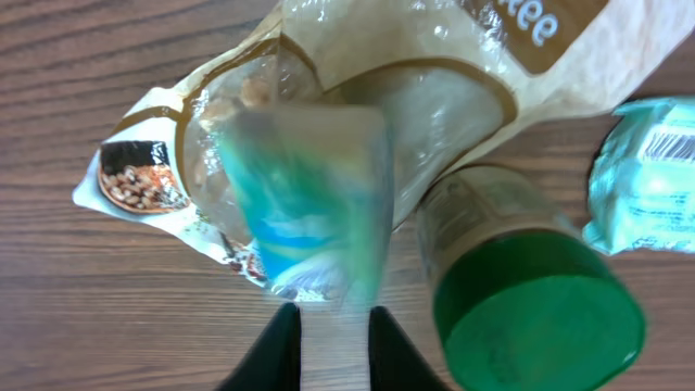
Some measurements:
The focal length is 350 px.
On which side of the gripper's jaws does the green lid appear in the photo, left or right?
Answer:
right
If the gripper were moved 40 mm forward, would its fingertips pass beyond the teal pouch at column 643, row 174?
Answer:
no
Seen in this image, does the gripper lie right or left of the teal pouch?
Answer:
left
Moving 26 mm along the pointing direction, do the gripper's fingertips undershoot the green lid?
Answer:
no
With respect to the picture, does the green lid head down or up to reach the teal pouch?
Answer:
up
